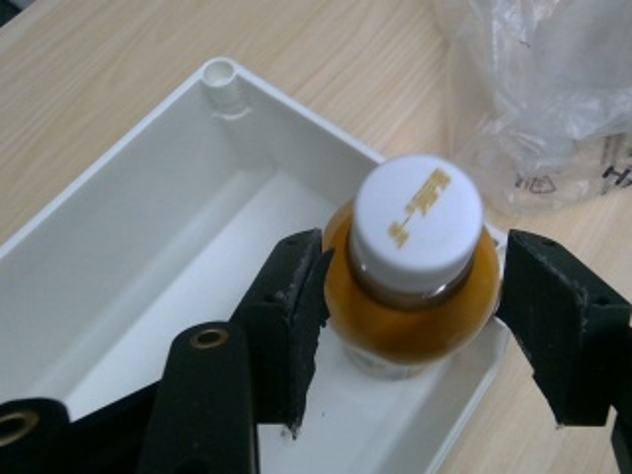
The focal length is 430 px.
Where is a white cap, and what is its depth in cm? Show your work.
Pixel: (415, 228)
Opposite edges: (383, 286), (445, 162)
Size in the image = √((445 − 383)² + (286 − 162)²) = 139 px
Physical size ≈ 3.2 cm
Depth = focal length × physical size ÷ size in the image = 430 × 3.2 ÷ 139 = 9.9 cm
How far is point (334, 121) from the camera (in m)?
0.304
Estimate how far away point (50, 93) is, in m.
0.314
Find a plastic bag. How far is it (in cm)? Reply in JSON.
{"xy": [593, 83], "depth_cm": 23.1}
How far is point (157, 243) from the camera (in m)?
0.257
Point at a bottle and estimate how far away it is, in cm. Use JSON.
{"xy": [413, 271], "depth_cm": 9.2}
